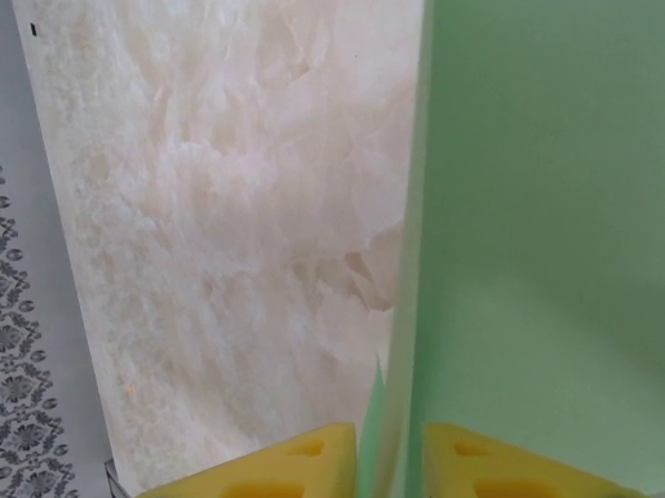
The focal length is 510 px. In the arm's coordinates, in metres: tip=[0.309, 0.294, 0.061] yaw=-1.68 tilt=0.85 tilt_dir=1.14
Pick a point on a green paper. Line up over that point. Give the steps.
Green paper: pixel (610, 325)
Spot straight below the gripper: (530, 370)
Error right in the image ≈ 0.017 m
Error up in the image ≈ 0.016 m
Image right, in the arm's axes = (cos(yaw), sin(yaw)) = (cos(-1.68), sin(-1.68)) = (-0.109, -0.994)
Image up, in the arm's axes = (-sin(yaw), cos(yaw)) = (0.994, -0.109)
Move = error right × image right + error up × image up = 0.017 × (-0.109, -0.994) + 0.016 × (0.994, -0.109) = (0.014, -0.019) m
Target = tip + move = (0.309, 0.294) + (0.014, -0.019) = (0.323, 0.275) m
Length of the move = √(0.014² + (-0.019)²) = 0.024 m
Lined up to begin with (within 0.02 m)? 0.024 ≥ 0.02, so no
